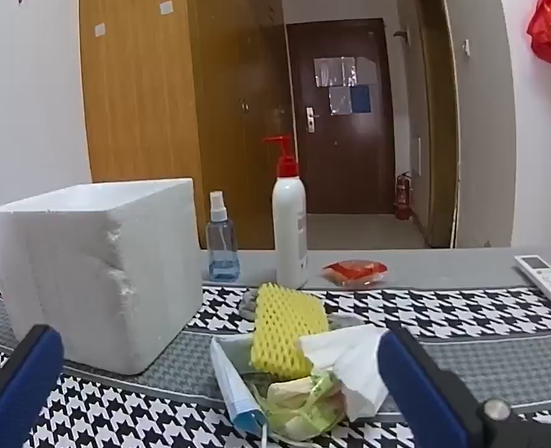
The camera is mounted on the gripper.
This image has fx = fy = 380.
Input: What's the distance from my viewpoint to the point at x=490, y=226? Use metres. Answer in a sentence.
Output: The depth of the point at x=490, y=226 is 1.519 m.
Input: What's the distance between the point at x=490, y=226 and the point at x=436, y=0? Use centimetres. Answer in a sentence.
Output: The actual distance between the point at x=490, y=226 and the point at x=436, y=0 is close to 181.7 cm.
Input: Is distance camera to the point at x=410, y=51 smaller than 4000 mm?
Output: yep
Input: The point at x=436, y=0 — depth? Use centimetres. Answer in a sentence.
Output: From where the picture was taken, the point at x=436, y=0 is about 228.8 cm away.
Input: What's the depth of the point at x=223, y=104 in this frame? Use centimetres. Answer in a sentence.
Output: The point at x=223, y=104 sits 184.5 cm from the camera.
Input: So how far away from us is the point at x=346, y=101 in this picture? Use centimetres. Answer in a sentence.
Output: The camera sees the point at x=346, y=101 at a depth of 377.1 cm.
